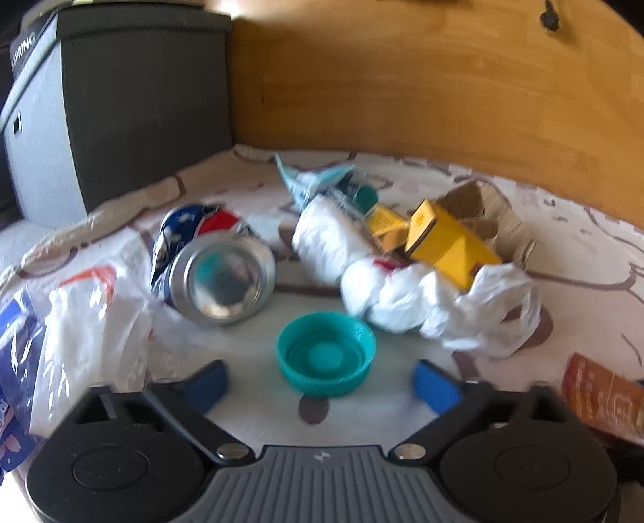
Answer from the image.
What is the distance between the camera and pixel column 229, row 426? ~12.4 cm.
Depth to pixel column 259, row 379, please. ~14.7 cm.
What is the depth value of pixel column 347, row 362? ~14.8 cm.
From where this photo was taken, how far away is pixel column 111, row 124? ~29.6 cm.
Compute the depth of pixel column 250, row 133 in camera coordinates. ~54.3 cm.
